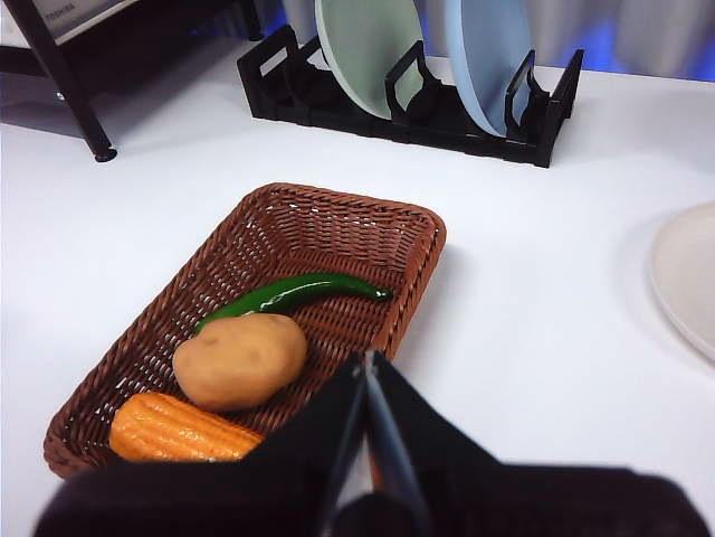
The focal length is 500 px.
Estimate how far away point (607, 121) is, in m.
0.634
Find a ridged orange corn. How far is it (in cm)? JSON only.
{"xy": [180, 430], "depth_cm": 32.2}
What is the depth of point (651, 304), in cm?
43.0
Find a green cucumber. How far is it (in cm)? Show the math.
Pixel: (292, 295)
Endpoints: (287, 277), (293, 312)
Size in pixels = √((293 - 287)² + (312 - 277)²) = 36 px
Physical size ≈ 3.2 cm
Distance from the camera = focal length × physical size / size in pixels = 500 × 3.2 / 36 = 44.4 cm
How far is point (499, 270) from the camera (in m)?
0.477
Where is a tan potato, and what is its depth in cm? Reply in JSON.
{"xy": [237, 358], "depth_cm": 34.6}
